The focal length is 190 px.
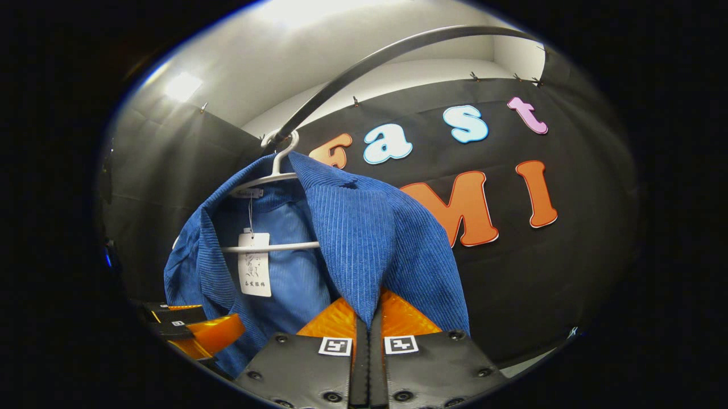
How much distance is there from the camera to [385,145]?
32.41 inches

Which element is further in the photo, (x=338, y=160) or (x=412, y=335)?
(x=338, y=160)

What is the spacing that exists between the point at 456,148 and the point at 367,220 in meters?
0.751

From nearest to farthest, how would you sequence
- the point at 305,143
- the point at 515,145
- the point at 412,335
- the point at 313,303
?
the point at 412,335, the point at 313,303, the point at 515,145, the point at 305,143

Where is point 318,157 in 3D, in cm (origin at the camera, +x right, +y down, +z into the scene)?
(-26.8, -32.8, 95.8)

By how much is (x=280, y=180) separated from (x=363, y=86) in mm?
1285

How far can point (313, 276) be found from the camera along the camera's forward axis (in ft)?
0.664

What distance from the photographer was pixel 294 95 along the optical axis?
5.226 feet

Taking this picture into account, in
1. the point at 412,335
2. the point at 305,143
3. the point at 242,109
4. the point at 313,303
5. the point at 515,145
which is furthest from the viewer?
the point at 242,109

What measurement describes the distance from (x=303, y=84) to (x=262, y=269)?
83.10 inches

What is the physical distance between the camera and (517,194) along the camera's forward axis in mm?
580

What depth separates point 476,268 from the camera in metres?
0.613

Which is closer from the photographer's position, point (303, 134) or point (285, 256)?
point (285, 256)

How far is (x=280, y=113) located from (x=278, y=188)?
76.74 inches

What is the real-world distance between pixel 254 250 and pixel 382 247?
0.166m

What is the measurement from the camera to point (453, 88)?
0.749 m

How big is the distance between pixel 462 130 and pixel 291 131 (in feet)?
2.611

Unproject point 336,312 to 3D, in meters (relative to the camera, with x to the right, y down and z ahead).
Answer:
(-0.020, 0.079, 0.104)

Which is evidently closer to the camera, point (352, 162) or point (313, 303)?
point (313, 303)

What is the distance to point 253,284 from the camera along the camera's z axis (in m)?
0.188

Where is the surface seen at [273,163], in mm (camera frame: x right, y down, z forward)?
(-133, -74, 231)

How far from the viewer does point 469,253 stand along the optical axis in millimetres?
635

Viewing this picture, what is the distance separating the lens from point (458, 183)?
2.257 feet
